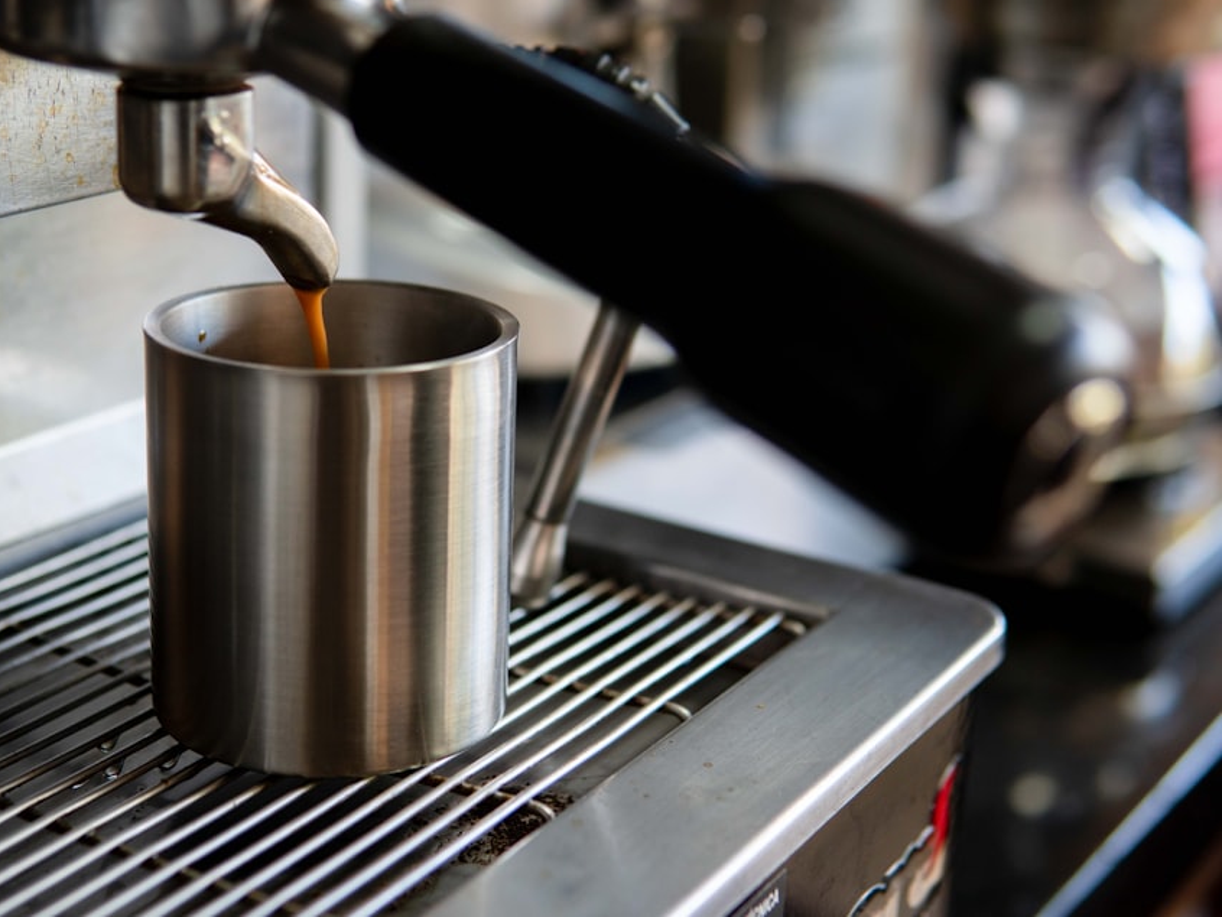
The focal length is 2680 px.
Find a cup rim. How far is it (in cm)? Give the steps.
Pixel: (478, 353)
Edge pixels: (143, 327), (519, 329)
Span in the image = sqrt((519 - 143)**2 + (329 - 327)**2) = 376 px
Physical span ~ 6.7 cm
Depth = focal length * physical span / span in the image = 2680 * 6.7 / 376 = 47.8 cm
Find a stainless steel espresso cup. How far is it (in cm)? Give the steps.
Pixel: (331, 523)
Edge pixels: (327, 774), (335, 285)
Span in the image = sqrt((335 - 327)**2 + (774 - 285)**2) = 489 px
Physical span ~ 8.5 cm
Depth = focal length * physical span / span in the image = 2680 * 8.5 / 489 = 46.6 cm
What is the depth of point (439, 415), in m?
0.461
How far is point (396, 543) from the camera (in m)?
0.463
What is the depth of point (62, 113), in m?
0.493
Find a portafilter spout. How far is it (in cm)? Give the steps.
Pixel: (220, 174)
Edge pixels: (119, 90), (335, 269)
Span in the image = sqrt((335 - 119)**2 + (269 - 90)**2) = 281 px
Physical span ~ 4.6 cm
Depth = focal length * physical span / span in the image = 2680 * 4.6 / 281 = 43.9 cm
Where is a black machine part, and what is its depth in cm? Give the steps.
Pixel: (774, 289)
Edge pixels: (364, 52), (1092, 480)
Span in the image = sqrt((1092 - 364)**2 + (480 - 52)**2) = 844 px
Physical span ~ 12.1 cm
Depth = focal length * physical span / span in the image = 2680 * 12.1 / 844 = 38.4 cm
